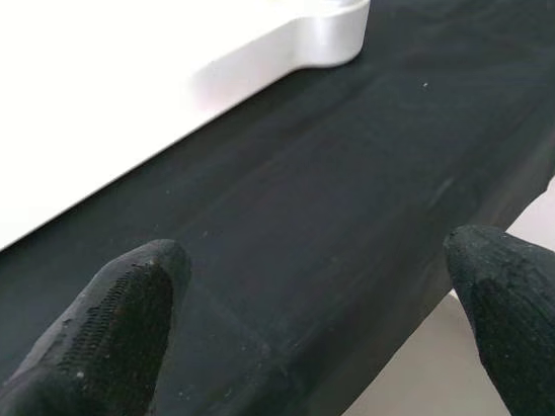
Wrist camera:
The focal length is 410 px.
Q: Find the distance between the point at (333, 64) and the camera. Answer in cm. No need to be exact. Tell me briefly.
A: 28 centimeters.
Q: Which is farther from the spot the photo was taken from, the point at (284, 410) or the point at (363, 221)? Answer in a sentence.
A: It's the point at (363, 221).
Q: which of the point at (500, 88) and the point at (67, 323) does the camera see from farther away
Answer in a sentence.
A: That's the point at (500, 88).
